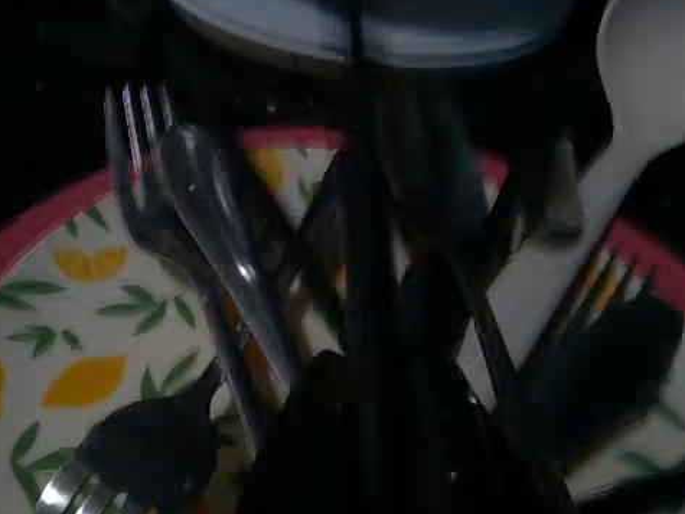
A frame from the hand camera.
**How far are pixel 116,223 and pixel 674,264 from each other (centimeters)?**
about 15.8 centimeters

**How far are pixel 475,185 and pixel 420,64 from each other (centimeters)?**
about 9.6 centimeters

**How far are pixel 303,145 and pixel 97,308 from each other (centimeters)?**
about 8.2 centimeters

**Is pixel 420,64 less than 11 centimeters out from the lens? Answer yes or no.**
no

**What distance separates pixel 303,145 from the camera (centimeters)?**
about 19.0 centimeters

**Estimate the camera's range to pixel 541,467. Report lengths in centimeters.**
about 8.3 centimeters

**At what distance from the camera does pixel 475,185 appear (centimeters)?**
about 16.2 centimeters

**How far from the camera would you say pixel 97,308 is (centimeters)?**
about 14.6 centimeters

